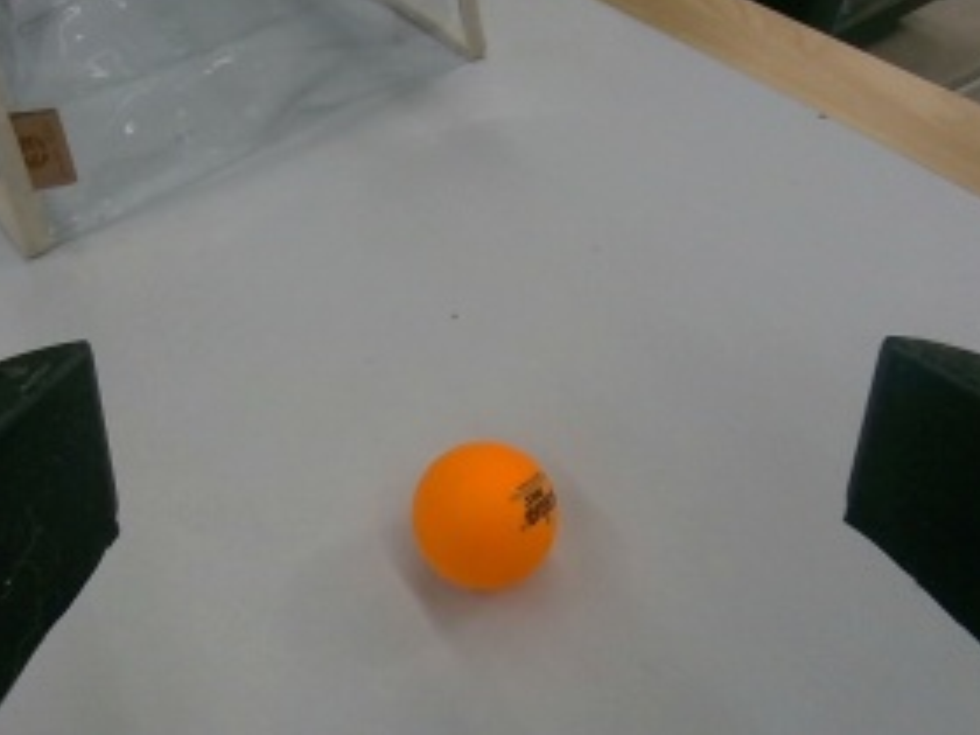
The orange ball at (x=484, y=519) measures 4 centimetres across.
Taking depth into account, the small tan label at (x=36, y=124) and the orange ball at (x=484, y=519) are 23 centimetres apart.
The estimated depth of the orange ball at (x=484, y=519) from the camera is 19 centimetres.
